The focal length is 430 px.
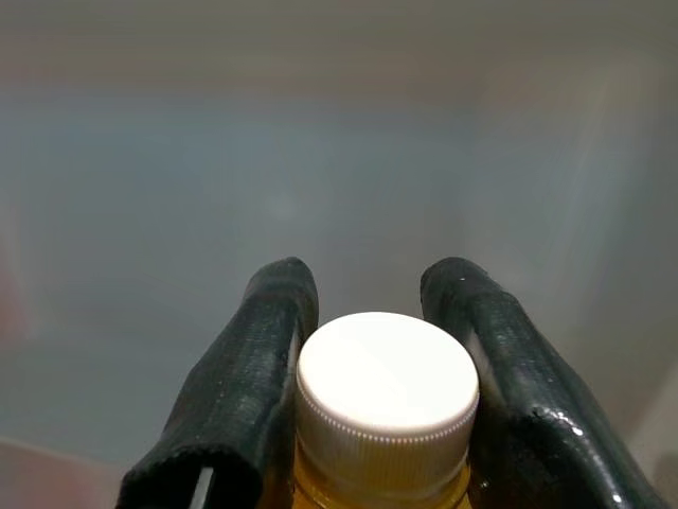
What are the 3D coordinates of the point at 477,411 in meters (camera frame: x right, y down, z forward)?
(0.021, 0.025, 0.065)

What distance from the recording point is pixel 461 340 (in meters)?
0.074

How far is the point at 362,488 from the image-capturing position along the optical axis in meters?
0.061

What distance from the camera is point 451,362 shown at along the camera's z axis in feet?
0.218

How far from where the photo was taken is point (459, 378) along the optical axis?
6.4cm

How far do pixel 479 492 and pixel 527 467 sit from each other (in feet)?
0.040

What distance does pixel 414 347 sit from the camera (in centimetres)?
6.9

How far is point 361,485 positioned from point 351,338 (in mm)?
21

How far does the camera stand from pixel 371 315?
0.254 ft

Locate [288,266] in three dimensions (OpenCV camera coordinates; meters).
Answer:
(-0.011, 0.004, 0.091)

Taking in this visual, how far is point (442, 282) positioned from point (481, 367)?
0.026 meters

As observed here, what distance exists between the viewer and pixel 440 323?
0.085m

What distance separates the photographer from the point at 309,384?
6.3cm

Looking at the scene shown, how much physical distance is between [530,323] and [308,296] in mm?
40

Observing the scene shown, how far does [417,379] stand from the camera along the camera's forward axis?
0.063m

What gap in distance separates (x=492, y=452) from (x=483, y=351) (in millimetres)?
14

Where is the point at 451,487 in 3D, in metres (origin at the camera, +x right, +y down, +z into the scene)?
(0.017, 0.036, 0.064)
